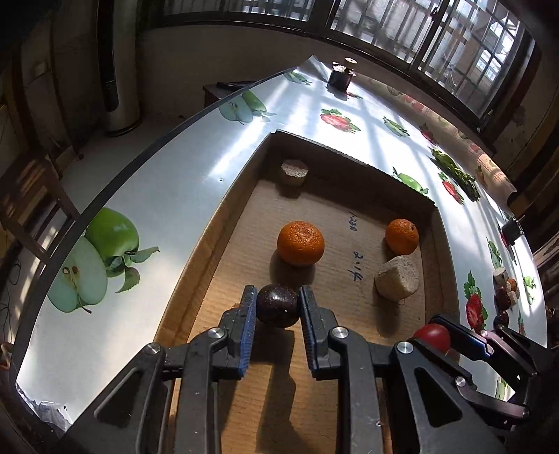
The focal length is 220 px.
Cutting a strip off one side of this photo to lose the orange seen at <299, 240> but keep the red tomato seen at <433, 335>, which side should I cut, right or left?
left
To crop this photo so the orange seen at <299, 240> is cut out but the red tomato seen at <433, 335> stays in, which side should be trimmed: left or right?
left
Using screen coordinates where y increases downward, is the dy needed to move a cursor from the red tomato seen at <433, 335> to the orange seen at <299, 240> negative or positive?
negative
